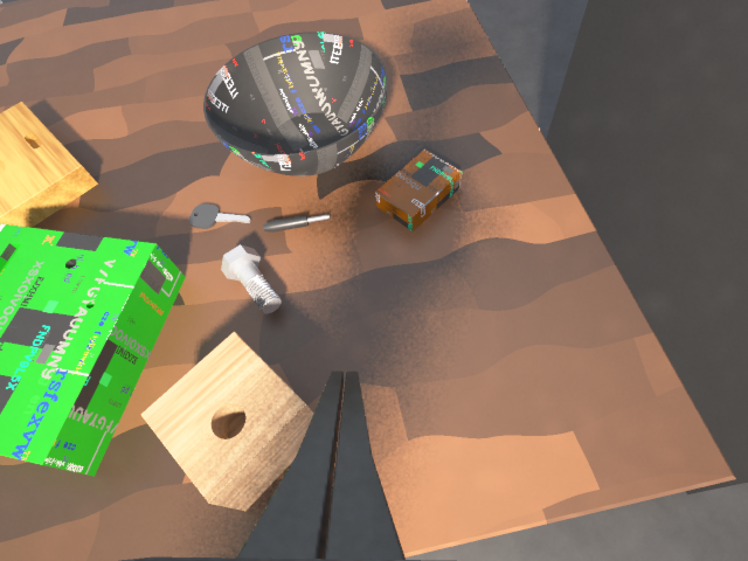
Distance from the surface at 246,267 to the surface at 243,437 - 135 millimetres
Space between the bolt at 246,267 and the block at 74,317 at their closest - 34 millimetres
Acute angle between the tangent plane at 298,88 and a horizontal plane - 53 degrees
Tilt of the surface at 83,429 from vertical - 0 degrees
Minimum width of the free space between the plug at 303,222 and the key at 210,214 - 15 millimetres
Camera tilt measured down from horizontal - 60 degrees
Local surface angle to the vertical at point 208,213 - 90 degrees
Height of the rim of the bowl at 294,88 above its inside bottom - 57 millimetres
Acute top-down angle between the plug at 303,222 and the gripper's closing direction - 9 degrees
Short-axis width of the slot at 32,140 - 8 millimetres
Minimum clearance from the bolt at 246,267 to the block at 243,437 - 33 millimetres
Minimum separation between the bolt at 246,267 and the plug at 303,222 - 24 millimetres
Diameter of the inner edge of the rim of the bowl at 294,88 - 143 millimetres
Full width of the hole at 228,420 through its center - 19 millimetres
